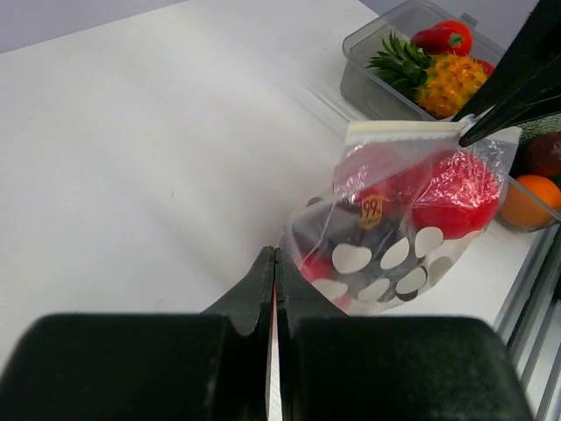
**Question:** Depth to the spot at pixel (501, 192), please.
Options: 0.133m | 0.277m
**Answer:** 0.277m

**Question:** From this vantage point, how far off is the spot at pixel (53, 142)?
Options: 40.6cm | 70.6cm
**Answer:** 40.6cm

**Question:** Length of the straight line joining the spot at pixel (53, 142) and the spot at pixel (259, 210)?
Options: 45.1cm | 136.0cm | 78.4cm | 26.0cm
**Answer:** 26.0cm

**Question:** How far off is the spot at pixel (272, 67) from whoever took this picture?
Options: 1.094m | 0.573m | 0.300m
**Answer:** 0.573m

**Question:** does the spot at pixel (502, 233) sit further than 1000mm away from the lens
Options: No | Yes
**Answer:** No

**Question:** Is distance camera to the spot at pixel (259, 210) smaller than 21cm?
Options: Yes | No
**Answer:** No

